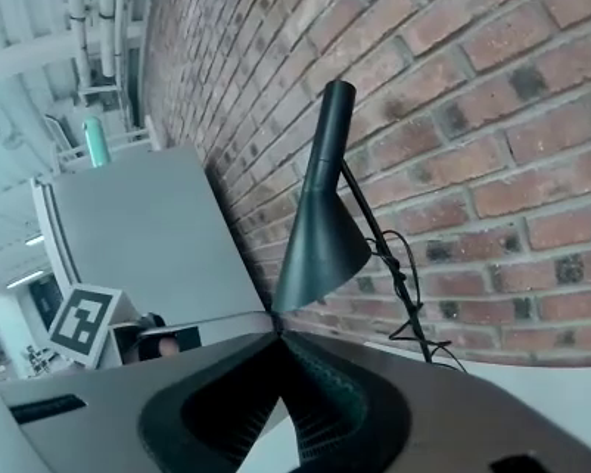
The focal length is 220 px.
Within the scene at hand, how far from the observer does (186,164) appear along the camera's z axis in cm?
67.5

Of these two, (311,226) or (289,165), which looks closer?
(311,226)

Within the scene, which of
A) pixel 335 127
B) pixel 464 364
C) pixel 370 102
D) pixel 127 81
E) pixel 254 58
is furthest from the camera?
pixel 127 81

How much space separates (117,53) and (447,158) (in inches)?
68.44

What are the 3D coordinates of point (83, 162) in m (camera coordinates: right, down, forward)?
(-1.170, -0.390, 0.897)

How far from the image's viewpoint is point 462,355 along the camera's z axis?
341mm

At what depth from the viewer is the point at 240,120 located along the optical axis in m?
0.56

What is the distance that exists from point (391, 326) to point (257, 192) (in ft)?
1.62

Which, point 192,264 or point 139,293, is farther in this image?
point 192,264

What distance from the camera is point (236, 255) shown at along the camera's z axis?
0.73m

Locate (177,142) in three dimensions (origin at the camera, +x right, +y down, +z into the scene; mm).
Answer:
(-621, -493, 1025)

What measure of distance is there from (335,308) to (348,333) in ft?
0.27

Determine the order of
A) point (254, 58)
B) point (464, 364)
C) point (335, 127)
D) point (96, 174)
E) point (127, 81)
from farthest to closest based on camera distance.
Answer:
point (127, 81) → point (96, 174) → point (254, 58) → point (464, 364) → point (335, 127)

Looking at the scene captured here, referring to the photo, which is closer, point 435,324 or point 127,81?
point 435,324

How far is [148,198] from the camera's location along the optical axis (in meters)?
0.59

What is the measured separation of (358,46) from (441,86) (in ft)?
0.46

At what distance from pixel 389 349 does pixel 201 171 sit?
0.76 metres

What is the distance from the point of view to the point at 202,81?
0.62 metres

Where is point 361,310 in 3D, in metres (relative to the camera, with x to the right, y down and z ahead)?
(0.155, 0.173, 0.502)

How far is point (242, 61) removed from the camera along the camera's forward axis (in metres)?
0.45

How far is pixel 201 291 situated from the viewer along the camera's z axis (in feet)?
2.12

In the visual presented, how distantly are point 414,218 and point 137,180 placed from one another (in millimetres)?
728

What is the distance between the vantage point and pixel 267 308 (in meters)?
0.91
